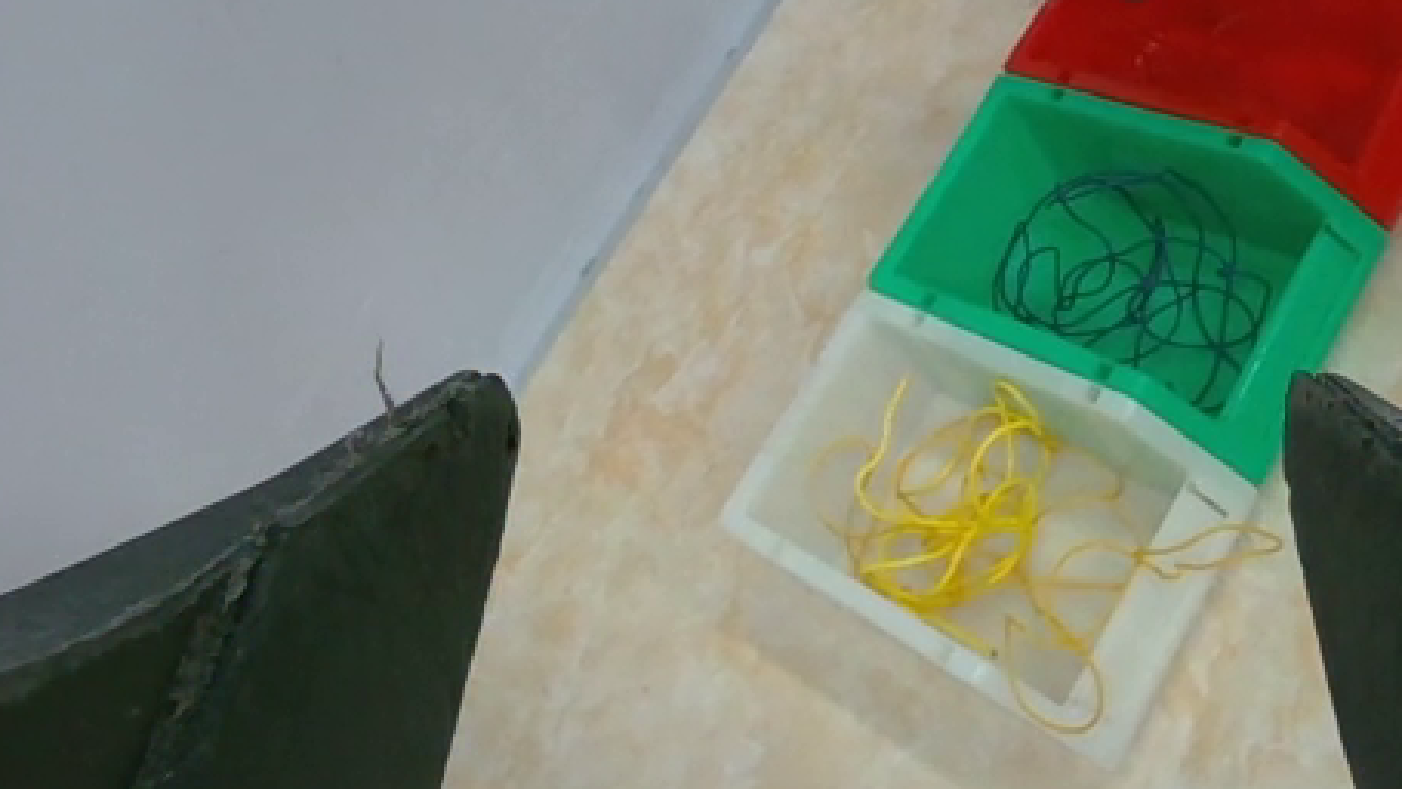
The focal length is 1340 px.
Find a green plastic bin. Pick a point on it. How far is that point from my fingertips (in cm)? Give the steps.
Where the fingertips would meet: pixel (893, 411), depth ≈ 14.9 cm
Green plastic bin: pixel (1049, 137), depth ≈ 62.0 cm
Forward = object depth − fingertip depth = 62.0 − 14.9 = 47.1 cm
Right of the fingertips ≈ 7.2 cm
Down from the fingertips ≈ -6.6 cm
Total distance = √(forward² + right² + down²) = √(47.1² + 7.2² + (-6.6)²) = 48.1 cm
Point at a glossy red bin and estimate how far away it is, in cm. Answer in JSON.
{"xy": [1311, 38], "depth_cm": 63.9}
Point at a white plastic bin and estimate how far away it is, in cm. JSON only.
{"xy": [895, 346], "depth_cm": 58.8}
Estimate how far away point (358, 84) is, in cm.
68.3
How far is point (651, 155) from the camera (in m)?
0.818
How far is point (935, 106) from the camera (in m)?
0.738
